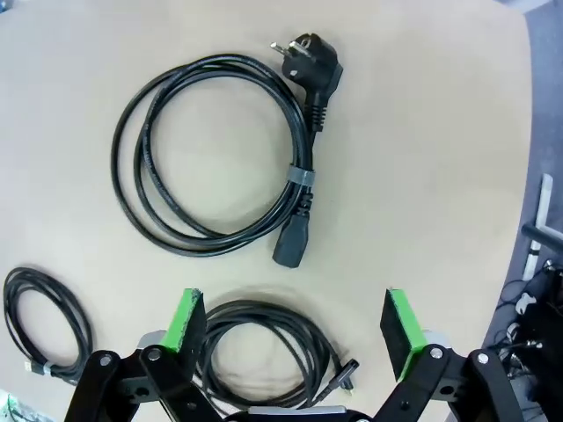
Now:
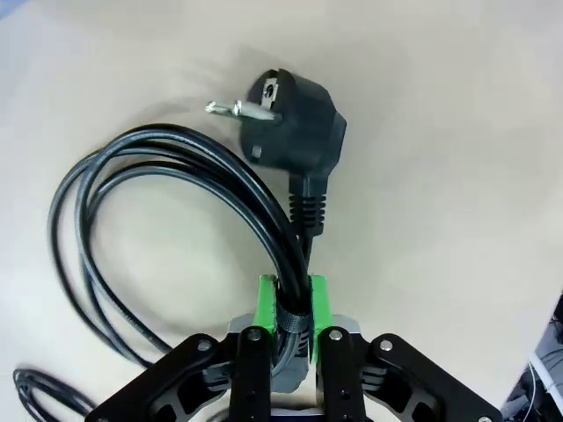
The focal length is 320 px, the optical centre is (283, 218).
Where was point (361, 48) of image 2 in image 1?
[369, 32]
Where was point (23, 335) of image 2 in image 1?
[42, 226]
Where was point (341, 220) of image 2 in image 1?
[346, 131]
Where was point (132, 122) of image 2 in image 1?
[224, 47]
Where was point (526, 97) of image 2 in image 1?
[472, 76]
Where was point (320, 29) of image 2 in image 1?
[348, 18]
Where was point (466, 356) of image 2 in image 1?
[436, 284]
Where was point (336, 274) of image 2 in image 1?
[338, 173]
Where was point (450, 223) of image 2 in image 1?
[419, 149]
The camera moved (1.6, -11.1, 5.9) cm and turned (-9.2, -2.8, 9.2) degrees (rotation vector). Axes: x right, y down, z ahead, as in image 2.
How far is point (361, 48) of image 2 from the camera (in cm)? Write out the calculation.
Same point in image 1: (369, 32)
Lens distortion: too large to triangulate
Depth by eye ~ 12.3 cm
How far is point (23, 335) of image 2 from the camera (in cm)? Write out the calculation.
Same point in image 1: (42, 226)
Lens distortion: too large to triangulate
Depth by eye ~ 22.1 cm
